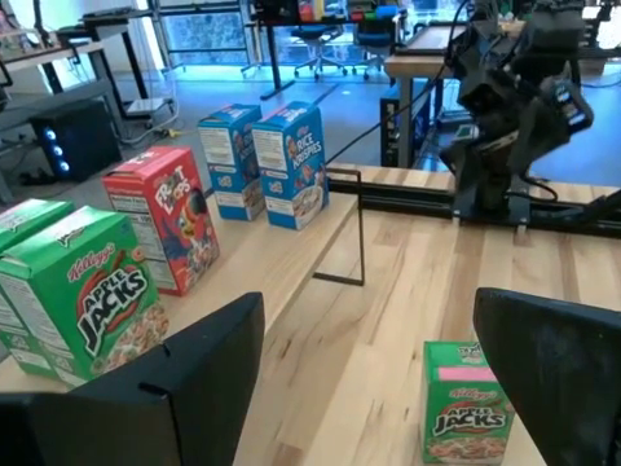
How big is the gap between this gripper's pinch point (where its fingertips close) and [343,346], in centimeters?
43.2

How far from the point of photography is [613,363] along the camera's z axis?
0.059 m

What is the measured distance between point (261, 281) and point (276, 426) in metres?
0.159

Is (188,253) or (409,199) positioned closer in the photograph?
(188,253)

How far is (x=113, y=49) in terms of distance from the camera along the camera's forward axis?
4005 mm

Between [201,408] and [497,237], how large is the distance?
69.9 centimetres

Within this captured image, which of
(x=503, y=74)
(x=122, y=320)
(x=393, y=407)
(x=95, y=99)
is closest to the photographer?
(x=122, y=320)

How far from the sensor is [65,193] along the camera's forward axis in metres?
2.933

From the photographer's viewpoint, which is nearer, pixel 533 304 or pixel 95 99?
pixel 533 304

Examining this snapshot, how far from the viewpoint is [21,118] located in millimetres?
2830

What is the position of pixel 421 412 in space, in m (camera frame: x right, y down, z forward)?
(0.116, 0.187, 0.430)

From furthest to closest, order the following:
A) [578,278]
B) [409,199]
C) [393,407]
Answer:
[409,199] > [578,278] > [393,407]

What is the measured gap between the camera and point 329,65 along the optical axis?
4.877 metres

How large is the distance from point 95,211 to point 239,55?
5203mm

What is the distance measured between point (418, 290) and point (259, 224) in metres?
0.253

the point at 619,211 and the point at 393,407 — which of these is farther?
the point at 619,211

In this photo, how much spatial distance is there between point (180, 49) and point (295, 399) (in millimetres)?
5336

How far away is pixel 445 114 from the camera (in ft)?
10.504

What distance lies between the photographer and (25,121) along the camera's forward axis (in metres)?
2.846

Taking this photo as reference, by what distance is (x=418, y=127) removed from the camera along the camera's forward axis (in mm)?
2631

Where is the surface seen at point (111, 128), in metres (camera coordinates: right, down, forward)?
(-1.493, -0.785, 3.212)

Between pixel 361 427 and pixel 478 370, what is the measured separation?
0.521 feet

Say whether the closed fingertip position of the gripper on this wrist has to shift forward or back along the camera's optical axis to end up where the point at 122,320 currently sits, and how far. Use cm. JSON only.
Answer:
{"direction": "forward", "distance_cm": 18.8}

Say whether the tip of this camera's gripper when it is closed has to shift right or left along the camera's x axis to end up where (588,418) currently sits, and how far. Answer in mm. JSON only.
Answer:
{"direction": "right", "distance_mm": 29}

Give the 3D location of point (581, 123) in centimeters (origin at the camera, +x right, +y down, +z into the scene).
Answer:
(28.7, -11.6, 42.9)

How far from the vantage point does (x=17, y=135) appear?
3355 millimetres

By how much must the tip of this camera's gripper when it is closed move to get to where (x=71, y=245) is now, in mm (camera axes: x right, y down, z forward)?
(-161, -13, 153)
